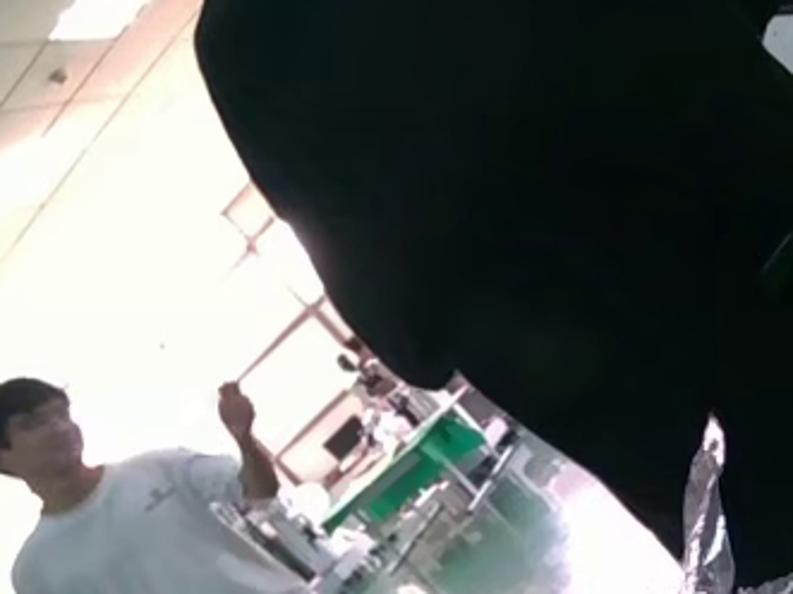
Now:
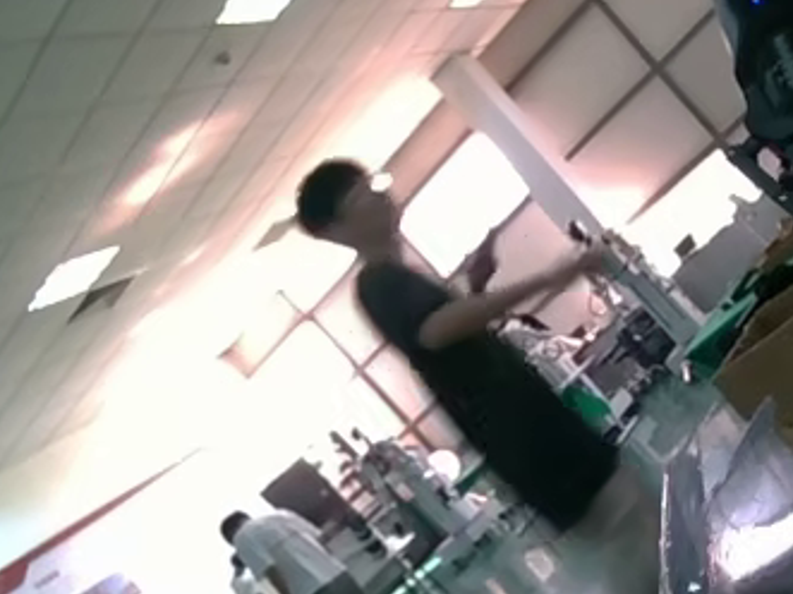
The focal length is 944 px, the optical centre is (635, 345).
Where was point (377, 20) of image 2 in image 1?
hidden
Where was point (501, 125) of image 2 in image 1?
hidden
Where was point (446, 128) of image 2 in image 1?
hidden
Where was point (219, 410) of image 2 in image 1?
hidden
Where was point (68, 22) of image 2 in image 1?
out of view
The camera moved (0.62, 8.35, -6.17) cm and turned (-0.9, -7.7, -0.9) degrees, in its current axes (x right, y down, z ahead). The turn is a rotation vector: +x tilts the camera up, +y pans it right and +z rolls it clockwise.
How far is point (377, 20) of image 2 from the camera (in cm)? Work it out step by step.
In image 1: hidden, so can't triangulate
Depth ≈ 650.6 cm
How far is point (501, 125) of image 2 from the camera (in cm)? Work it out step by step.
In image 1: hidden, so can't triangulate
Depth ≈ 788.6 cm
